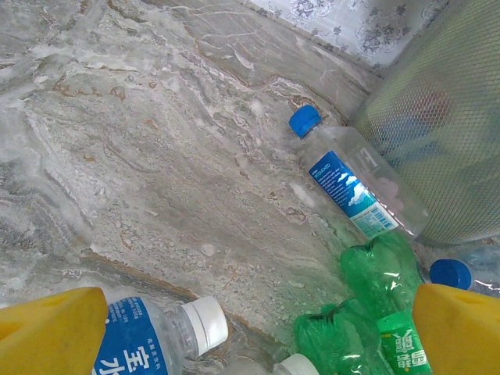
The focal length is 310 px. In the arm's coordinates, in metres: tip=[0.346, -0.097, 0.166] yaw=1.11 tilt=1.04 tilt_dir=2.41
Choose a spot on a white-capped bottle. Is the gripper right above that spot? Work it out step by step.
White-capped bottle: at (160, 334)
Spot straight below the gripper: (186, 332)
Offset right in the image ≈ -0.016 m
Offset up in the image ≈ -0.002 m
Image right, in the arm's axes = (cos(yaw), sin(yaw)) = (cos(1.11), sin(1.11)) = (0.445, 0.896)
Image up, in the arm's axes = (-sin(yaw), cos(yaw)) = (-0.896, 0.445)
Move = offset right × image right + offset up × image up = -0.016 × (0.445, 0.896) + (-0.002) × (-0.896, 0.445) = (-0.005, -0.015) m
New position = tip + move = (0.346, -0.097) + (-0.005, -0.015) = (0.341, -0.112) m
Distance to move = √((-0.005)² + (-0.015)²) = 0.016 m
Lined up (within 0.02 m)? 0.016 < 0.02, so yes
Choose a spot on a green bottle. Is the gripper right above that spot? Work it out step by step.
Green bottle: at (367, 281)
Spot straight below the gripper: (186, 332)
Offset right in the image ≈ 0.145 m
Offset up in the image ≈ 0.044 m
Image right, in the arm's axes = (cos(yaw), sin(yaw)) = (cos(1.11), sin(1.11)) = (0.445, 0.896)
Image up, in the arm's axes = (-sin(yaw), cos(yaw)) = (-0.896, 0.445)
Move = offset right × image right + offset up × image up = 0.145 × (0.445, 0.896) + 0.044 × (-0.896, 0.445) = (0.025, 0.149) m
New position = tip + move = (0.346, -0.097) + (0.025, 0.149) = (0.371, 0.052) m
Distance to move = √(0.025² + 0.149²) = 0.151 m
Lined up (within 0.02 m)? 0.151 ≥ 0.02, so no
